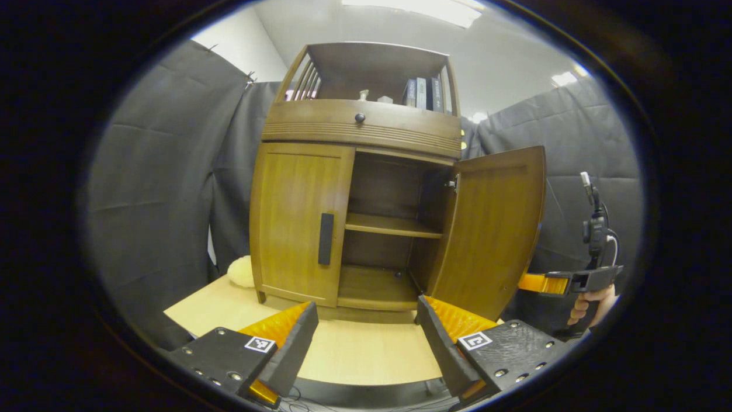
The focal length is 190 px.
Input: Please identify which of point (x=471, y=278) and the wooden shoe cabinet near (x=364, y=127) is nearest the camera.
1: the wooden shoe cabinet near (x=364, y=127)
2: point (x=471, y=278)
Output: 2
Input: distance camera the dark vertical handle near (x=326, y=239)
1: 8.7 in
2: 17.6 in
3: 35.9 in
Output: 2
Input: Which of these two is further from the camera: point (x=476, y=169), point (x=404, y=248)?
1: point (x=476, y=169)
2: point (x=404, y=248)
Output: 2
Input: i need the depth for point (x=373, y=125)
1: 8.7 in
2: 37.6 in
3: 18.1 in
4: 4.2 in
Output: 3
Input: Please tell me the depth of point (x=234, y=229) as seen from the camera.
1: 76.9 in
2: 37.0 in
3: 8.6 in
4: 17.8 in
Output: 2
